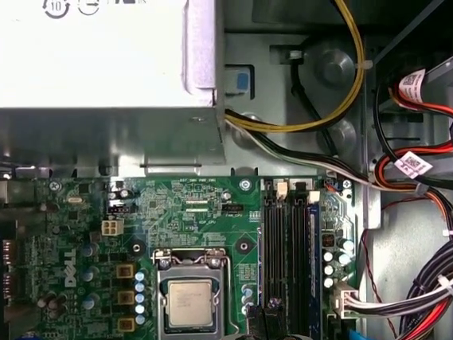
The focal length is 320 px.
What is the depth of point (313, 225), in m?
0.203
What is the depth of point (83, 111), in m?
0.084
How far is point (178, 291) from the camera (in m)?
0.215
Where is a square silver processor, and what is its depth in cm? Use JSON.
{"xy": [189, 310], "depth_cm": 21.5}
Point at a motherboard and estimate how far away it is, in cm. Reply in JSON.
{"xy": [143, 266], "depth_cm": 21.9}
